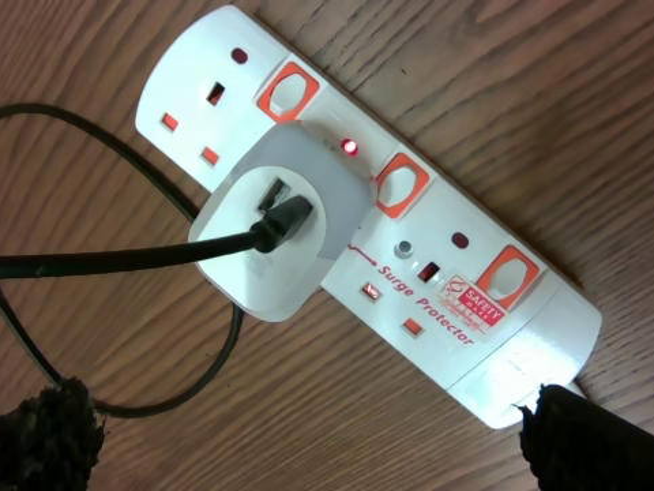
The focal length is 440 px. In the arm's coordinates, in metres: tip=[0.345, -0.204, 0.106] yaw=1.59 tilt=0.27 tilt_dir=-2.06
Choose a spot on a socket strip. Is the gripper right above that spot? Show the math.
Socket strip: pixel (439, 278)
Spot straight below the gripper: (374, 268)
Gap right in the image ≈ 0.026 m
Gap up in the image ≈ -0.001 m
Image right, in the arm's axes = (cos(yaw), sin(yaw)) = (cos(1.59), sin(1.59)) = (-0.019, 1.000)
Image up, in the arm's axes = (-sin(yaw), cos(yaw)) = (-1.000, -0.019)
Move = gap right * image right + gap up * image up = 0.026 * (-0.019, 1.000) + (-0.001) * (-1.000, -0.019) = (0.001, 0.026) m
Goal = tip + move = (0.345, -0.204) + (0.001, 0.026) = (0.346, -0.178) m
Length of the move = sqrt(0.001^2 + 0.026^2) = 0.026 m
Lined up (within 0.02 m)? 0.026 >= 0.02, so no
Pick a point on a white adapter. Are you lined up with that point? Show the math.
White adapter: pixel (288, 168)
Spot straight below the gripper: (374, 268)
Gap right in the image ≈ -0.024 m
Gap up in the image ≈ 0.043 m
Image right, in the arm's axes = (cos(yaw), sin(yaw)) = (cos(1.59), sin(1.59)) = (-0.019, 1.000)
Image up, in the arm's axes = (-sin(yaw), cos(yaw)) = (-1.000, -0.019)
Move = gap right * image right + gap up * image up = -0.024 * (-0.019, 1.000) + 0.043 * (-1.000, -0.019) = (-0.043, -0.025) m
Goal = tip + move = (0.345, -0.204) + (-0.043, -0.025) = (0.302, -0.229) m
Length of the move = sqrt((-0.043)^2 + (-0.025)^2) = 0.050 m
Lined up (within 0.02 m)? 0.050 >= 0.02, so no
